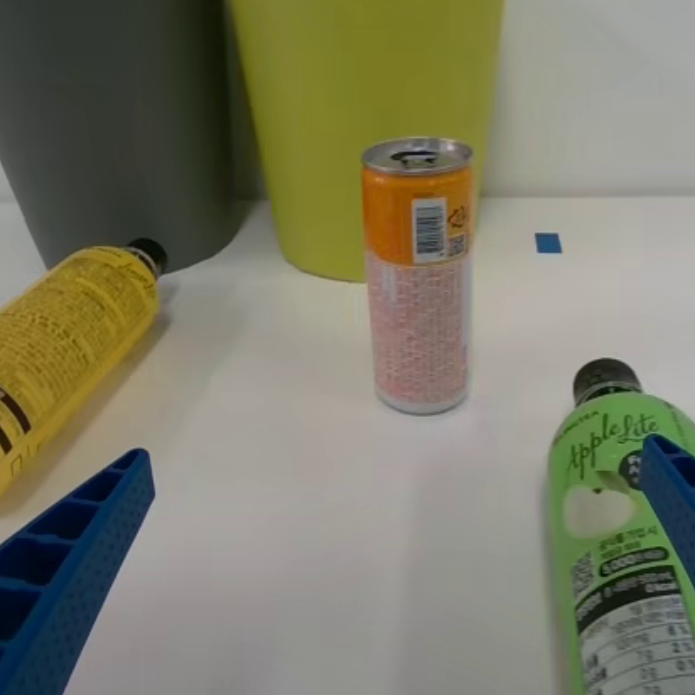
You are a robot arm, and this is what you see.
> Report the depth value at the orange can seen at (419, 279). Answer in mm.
It's about 303 mm away.
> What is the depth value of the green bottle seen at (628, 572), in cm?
It's about 18.7 cm away.
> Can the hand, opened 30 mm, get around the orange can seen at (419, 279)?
No.
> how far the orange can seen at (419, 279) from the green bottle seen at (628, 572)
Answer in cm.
Somewhere around 15.3 cm.
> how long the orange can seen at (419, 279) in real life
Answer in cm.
Looks like 13.8 cm.
